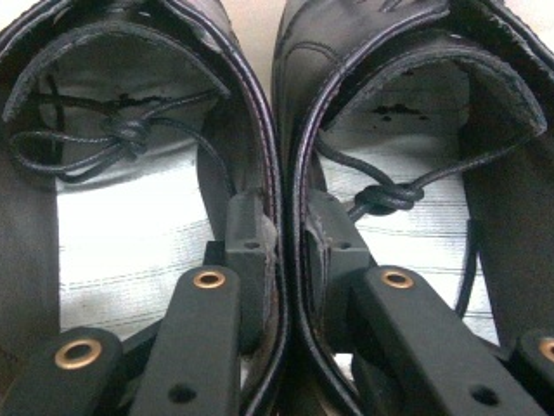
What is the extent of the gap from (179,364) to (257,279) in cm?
3.1

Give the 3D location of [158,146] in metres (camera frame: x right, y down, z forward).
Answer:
(-0.067, -0.035, 0.208)

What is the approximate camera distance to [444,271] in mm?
205

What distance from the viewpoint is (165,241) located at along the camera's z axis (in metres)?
0.20

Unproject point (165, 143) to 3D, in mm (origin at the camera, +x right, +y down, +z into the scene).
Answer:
(-63, -37, 208)

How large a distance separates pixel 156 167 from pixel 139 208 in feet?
0.08

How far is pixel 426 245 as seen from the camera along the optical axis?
0.21 meters

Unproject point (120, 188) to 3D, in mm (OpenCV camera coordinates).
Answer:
(-87, -11, 201)

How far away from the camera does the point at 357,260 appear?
8.2cm

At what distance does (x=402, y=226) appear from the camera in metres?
0.21

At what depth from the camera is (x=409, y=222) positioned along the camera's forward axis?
0.21 metres

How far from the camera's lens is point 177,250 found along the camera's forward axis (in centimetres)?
19.5

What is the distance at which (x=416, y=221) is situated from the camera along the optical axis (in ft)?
0.70

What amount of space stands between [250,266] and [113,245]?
137 mm

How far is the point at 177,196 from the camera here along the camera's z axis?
0.20 metres
